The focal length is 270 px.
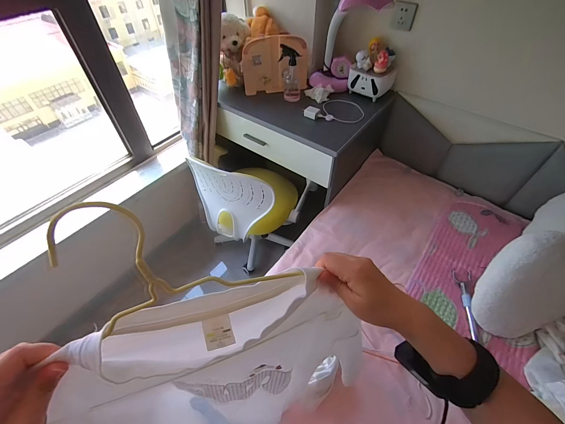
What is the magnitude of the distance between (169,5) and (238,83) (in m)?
0.342

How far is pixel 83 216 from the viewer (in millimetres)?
1183

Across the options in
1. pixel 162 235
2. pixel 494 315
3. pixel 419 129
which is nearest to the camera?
pixel 494 315

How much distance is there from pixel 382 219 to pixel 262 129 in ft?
2.004

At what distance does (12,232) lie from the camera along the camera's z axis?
39.71 inches

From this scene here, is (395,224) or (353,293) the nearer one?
(353,293)

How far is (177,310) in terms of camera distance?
28.1 cm

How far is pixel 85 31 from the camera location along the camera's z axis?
916mm

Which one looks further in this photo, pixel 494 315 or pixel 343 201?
pixel 343 201

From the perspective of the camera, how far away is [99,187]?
1.171 metres

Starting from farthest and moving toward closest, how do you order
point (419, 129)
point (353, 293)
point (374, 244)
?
point (419, 129)
point (374, 244)
point (353, 293)

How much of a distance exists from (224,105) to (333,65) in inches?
19.35

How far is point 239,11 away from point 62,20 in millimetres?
679

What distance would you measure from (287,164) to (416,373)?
0.901 metres

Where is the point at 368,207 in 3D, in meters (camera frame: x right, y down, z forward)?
(0.362, -0.017, 1.140)

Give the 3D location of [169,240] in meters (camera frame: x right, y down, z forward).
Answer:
(-0.626, 0.159, 1.501)

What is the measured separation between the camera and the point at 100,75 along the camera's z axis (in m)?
1.010

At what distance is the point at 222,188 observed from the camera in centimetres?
109.1

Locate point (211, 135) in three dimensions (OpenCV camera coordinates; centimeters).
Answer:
(-31.7, -34.4, 121.9)

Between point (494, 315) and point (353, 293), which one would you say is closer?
point (353, 293)

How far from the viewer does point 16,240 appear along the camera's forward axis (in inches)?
40.13

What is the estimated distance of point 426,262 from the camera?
98.4 centimetres

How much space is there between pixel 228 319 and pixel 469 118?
1.279m
